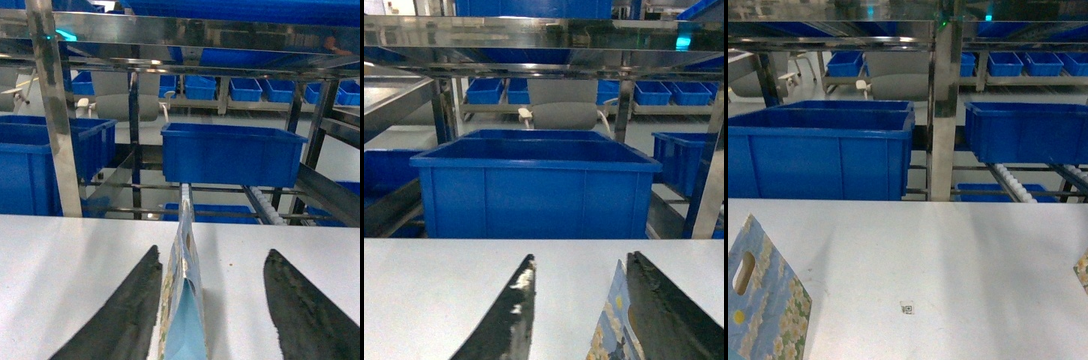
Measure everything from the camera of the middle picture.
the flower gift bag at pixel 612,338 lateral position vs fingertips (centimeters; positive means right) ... 4.6
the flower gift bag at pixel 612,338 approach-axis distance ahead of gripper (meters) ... 0.116
